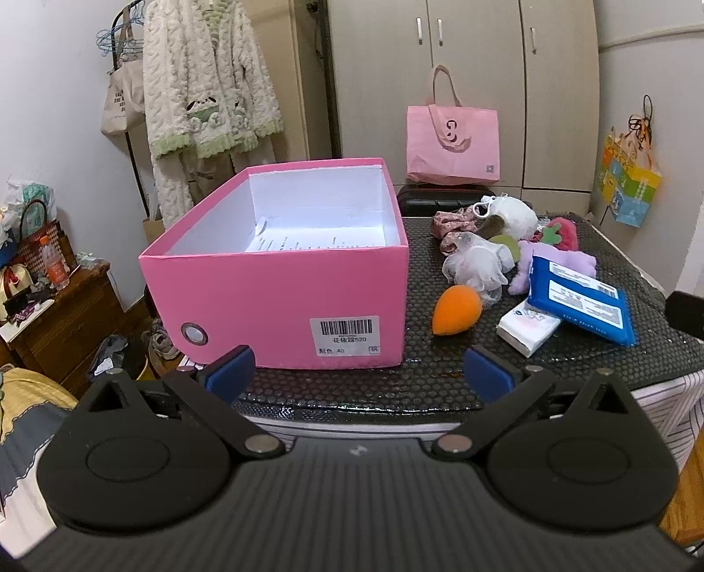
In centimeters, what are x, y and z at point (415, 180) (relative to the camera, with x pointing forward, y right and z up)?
(105.6, 19.9, 30.4)

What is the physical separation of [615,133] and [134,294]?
6.869ft

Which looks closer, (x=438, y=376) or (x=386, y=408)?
(x=386, y=408)

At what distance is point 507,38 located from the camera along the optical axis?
0.857m

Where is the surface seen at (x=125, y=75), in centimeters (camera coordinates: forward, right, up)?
(87.7, -90.9, 77.5)

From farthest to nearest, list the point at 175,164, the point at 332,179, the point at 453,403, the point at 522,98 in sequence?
the point at 522,98
the point at 175,164
the point at 332,179
the point at 453,403

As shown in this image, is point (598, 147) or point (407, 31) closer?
point (407, 31)

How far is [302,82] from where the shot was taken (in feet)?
3.797

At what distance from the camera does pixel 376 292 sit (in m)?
0.218

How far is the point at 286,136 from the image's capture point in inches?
50.04

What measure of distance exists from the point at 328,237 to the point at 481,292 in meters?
0.242

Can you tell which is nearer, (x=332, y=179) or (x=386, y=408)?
(x=386, y=408)

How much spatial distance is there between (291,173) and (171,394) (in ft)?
1.378

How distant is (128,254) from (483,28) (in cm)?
175.8

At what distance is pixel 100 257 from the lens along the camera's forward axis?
1130 mm

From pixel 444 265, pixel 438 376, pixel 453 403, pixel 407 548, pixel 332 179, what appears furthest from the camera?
pixel 332 179

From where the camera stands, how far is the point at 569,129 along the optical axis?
3.235 feet

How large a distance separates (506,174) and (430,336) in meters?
1.068

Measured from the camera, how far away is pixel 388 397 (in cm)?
23.2

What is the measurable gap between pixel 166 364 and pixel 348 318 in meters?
1.244

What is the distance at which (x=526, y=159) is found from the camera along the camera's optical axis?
108.2 centimetres

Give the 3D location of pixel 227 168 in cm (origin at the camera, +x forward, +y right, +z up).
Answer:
(132.1, -56.5, 45.6)

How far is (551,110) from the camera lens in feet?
3.167
